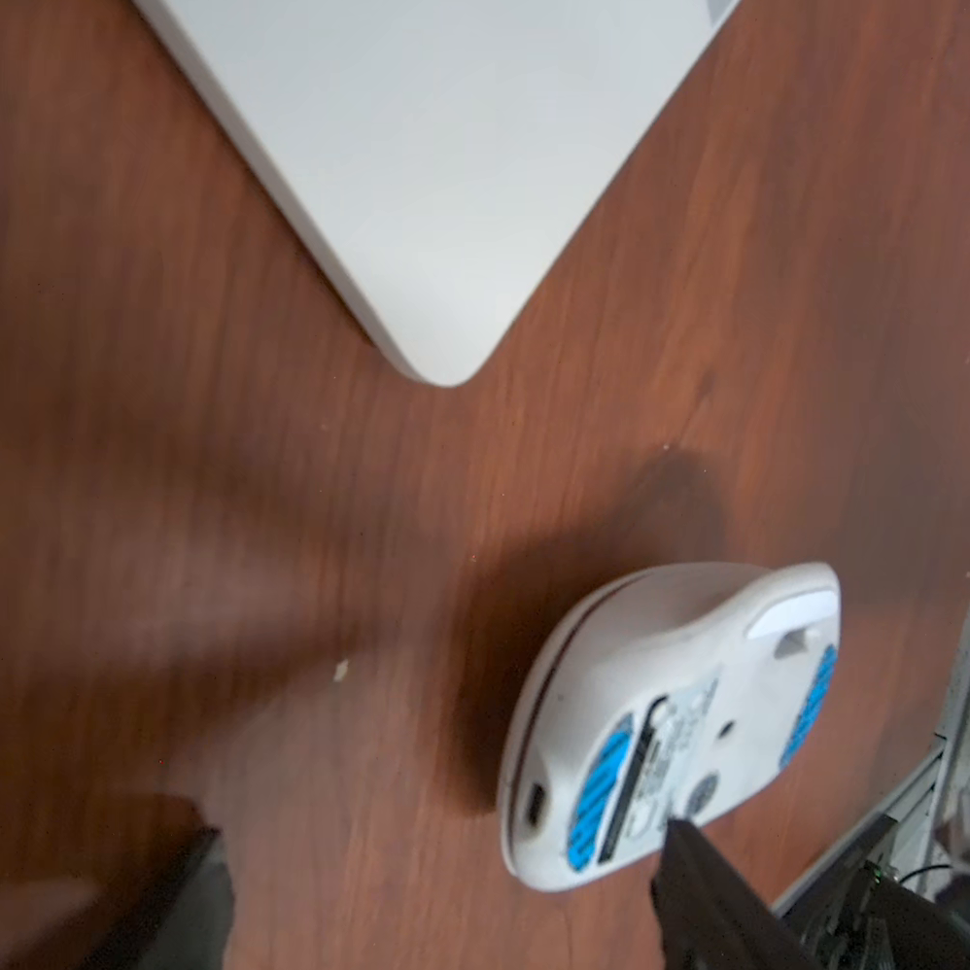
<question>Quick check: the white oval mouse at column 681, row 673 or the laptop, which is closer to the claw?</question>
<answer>The white oval mouse.</answer>
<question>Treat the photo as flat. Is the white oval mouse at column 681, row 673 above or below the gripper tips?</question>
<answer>Above.</answer>
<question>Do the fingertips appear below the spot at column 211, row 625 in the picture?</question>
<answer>Yes.</answer>
